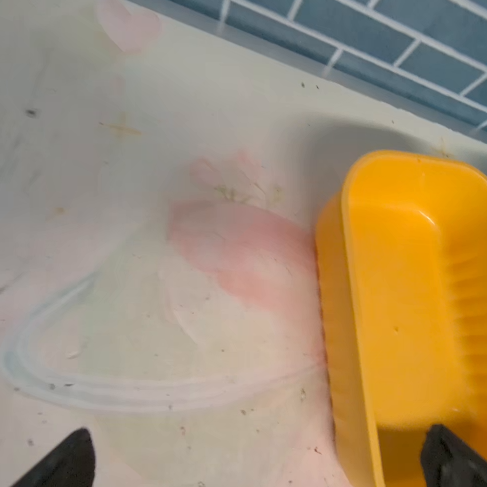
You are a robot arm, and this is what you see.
> Which way should the gripper drift, left or right, to bump into the yellow container at column 431, row 322?
(A) left
(B) right
B
> In the camera image, with column numbers increasing rightward, does the blue brick at column 417, row 8 have a smaller or larger column number than the gripper?
(A) smaller
(B) larger
B
> If the image were flipped top to bottom before planning, on which side, right or left, would the yellow container at column 431, row 322 appear?
(A) right
(B) left
A
